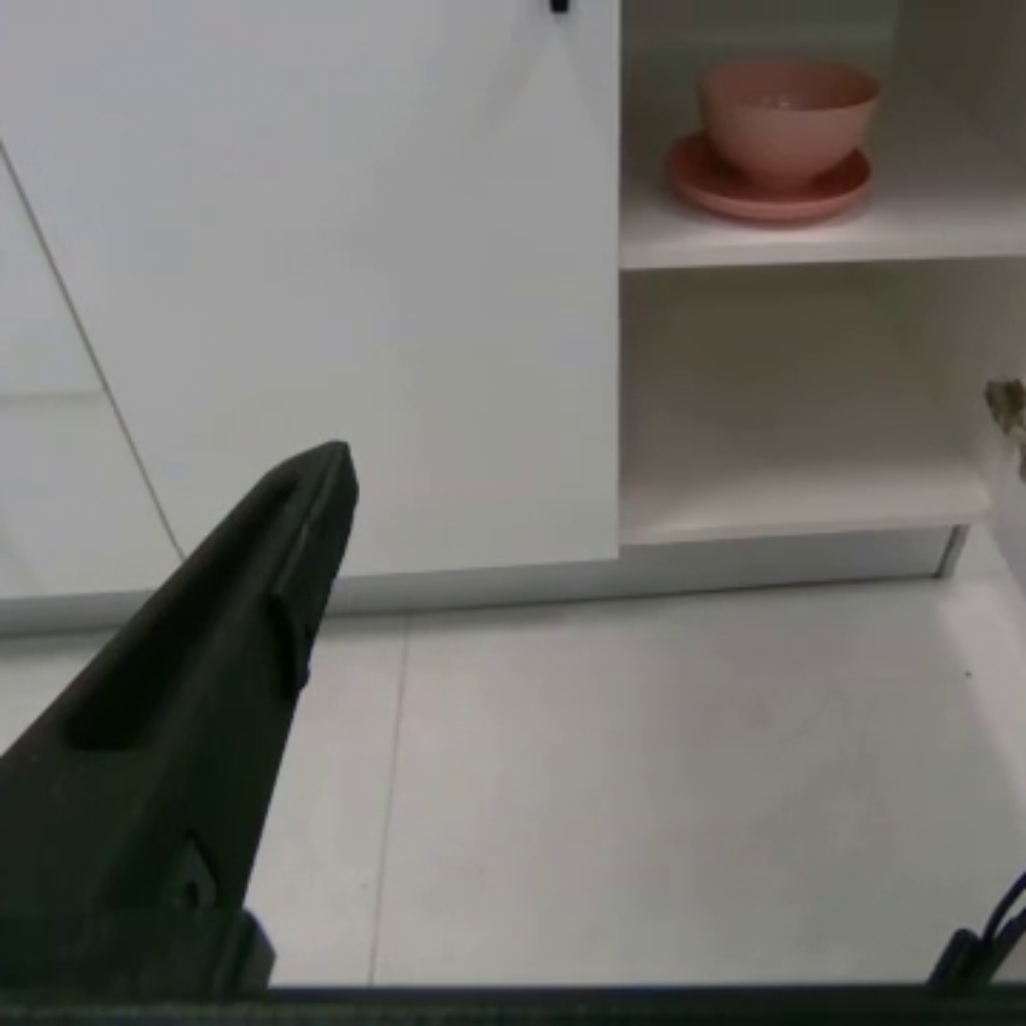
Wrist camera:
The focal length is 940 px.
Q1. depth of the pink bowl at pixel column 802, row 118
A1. around 70.3 cm

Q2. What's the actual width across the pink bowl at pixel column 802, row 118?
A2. around 12.7 cm

